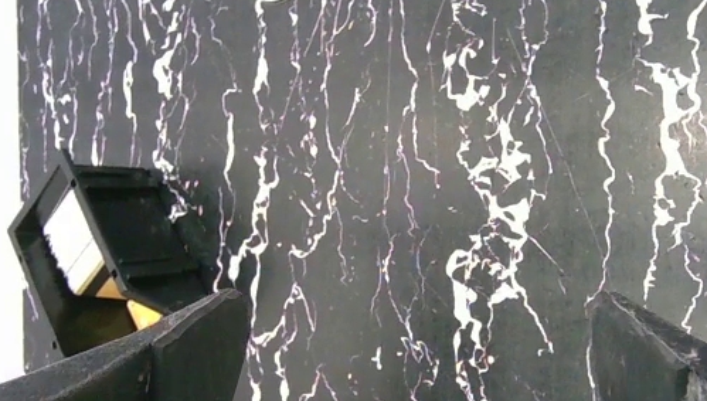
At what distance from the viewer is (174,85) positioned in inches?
23.05

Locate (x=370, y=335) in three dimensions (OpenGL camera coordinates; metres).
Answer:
(0.013, -0.099, -0.450)

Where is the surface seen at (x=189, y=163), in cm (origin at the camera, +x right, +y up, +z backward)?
(-14.2, 3.2, -57.4)

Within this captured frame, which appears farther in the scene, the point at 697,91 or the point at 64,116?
the point at 64,116

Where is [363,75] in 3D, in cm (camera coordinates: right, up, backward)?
(0.9, 9.0, -45.3)

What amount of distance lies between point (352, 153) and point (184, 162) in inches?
7.44

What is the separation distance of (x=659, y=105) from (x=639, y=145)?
2.4cm

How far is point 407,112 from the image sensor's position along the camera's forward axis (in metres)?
0.429

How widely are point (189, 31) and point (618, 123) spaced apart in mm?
388

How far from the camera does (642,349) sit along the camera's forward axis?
0.334ft

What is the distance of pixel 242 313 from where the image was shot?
0.151 meters

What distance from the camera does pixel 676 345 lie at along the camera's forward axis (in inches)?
3.75

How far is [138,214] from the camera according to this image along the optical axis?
567 millimetres

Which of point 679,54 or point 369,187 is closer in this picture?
point 679,54

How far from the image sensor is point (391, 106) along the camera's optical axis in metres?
0.437

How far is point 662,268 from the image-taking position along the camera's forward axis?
32.2 cm

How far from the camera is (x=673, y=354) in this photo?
9.1cm

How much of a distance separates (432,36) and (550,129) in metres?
0.107

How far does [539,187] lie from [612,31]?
10.0cm

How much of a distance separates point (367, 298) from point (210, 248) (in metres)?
0.173

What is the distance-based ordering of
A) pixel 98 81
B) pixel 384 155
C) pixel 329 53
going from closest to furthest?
pixel 384 155, pixel 329 53, pixel 98 81

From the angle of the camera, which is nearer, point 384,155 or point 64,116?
point 384,155

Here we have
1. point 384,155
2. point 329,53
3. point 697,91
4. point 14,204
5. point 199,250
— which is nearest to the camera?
point 697,91
